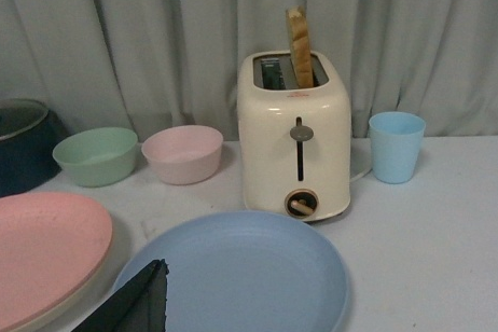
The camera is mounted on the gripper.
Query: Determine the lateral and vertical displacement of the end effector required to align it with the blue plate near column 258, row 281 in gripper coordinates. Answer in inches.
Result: left: 1.7 inches, down: 10.1 inches
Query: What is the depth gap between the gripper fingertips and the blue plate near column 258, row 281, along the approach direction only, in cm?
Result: approx. 24.9 centimetres
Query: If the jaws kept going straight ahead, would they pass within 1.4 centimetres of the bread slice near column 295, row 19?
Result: no
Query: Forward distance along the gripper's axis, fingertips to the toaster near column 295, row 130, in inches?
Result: approx. 13.0 inches
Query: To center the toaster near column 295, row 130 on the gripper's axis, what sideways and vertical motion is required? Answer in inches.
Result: left: 0.1 inches, down: 4.8 inches
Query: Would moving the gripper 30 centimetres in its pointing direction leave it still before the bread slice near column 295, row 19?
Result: yes
